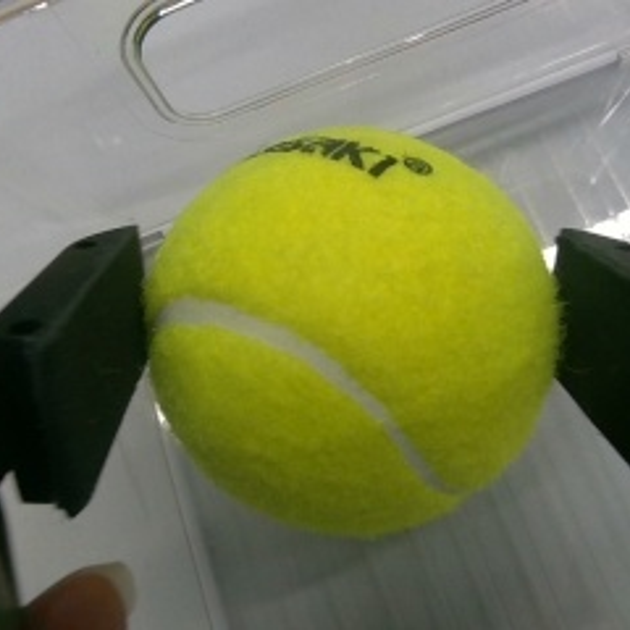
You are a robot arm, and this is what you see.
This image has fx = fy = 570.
- the yellow tennis ball physical width (centimetres): 6.7
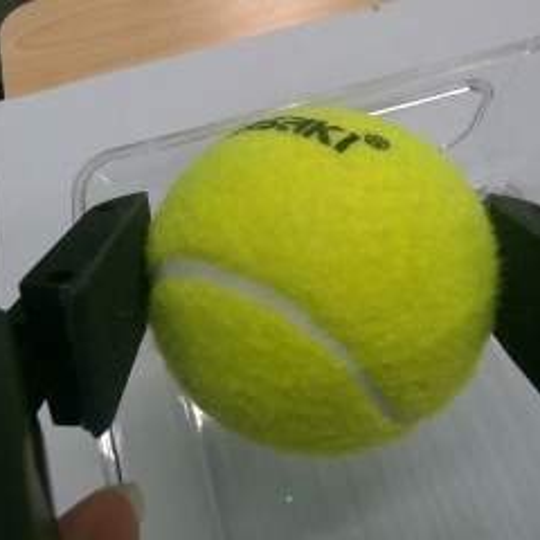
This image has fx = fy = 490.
- the ball physical width (centimetres): 6.6
